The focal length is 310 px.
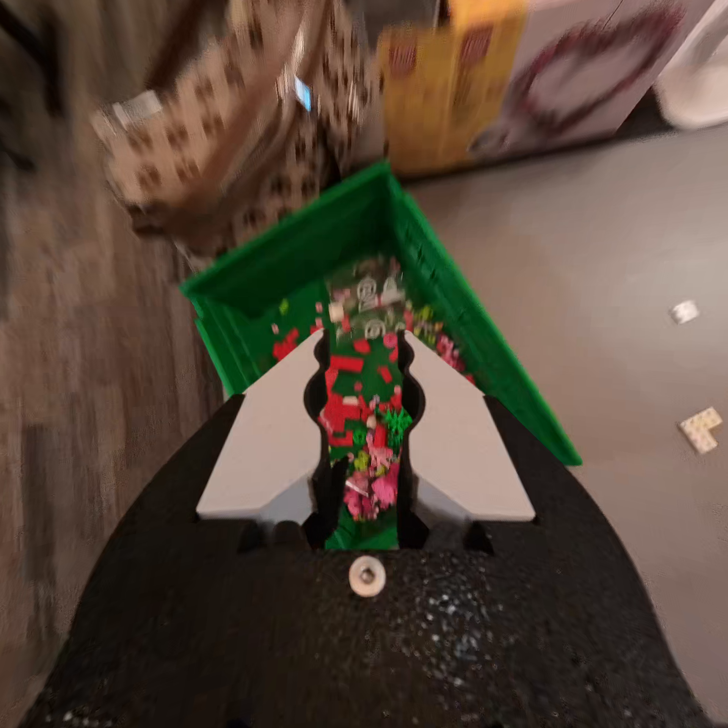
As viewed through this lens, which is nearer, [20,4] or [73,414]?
[73,414]

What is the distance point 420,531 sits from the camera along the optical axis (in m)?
0.251

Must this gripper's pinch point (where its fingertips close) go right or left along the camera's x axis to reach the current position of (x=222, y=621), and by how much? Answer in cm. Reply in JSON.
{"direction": "left", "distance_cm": 2.1}

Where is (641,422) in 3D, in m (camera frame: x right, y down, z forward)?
(0.274, 0.058, 0.301)

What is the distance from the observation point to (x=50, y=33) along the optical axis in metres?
1.520

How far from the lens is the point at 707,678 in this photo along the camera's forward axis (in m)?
0.276

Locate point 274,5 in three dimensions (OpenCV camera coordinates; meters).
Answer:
(-0.068, -0.271, 0.231)

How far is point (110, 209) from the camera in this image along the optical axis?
4.453 feet

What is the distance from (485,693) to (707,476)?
40.4 centimetres

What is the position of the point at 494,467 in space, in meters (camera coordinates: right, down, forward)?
(0.031, 0.024, 0.072)

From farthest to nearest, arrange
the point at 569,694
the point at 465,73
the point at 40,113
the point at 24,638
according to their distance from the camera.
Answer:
the point at 40,113 → the point at 24,638 → the point at 465,73 → the point at 569,694

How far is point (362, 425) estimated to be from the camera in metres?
0.332

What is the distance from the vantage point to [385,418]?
31.9 centimetres

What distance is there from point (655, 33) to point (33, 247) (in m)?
2.098

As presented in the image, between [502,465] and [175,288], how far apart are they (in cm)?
148.9

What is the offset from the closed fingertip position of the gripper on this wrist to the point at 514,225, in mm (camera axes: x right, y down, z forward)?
(166, -138, 185)

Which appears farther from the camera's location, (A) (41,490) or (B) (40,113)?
(B) (40,113)

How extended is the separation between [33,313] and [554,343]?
6.463ft

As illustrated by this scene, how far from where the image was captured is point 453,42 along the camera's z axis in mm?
227

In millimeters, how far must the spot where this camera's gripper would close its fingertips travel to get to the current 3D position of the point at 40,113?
2363

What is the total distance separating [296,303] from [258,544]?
1.040 feet

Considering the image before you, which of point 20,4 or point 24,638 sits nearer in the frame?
point 24,638

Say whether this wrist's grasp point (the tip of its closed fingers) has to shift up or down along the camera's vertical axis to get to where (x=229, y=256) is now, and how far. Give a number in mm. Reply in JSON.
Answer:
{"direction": "up", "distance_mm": 78}

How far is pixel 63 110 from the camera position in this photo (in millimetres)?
1454

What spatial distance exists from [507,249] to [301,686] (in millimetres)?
378

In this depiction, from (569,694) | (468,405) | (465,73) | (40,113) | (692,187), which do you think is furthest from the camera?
(40,113)

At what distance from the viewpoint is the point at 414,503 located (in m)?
0.074
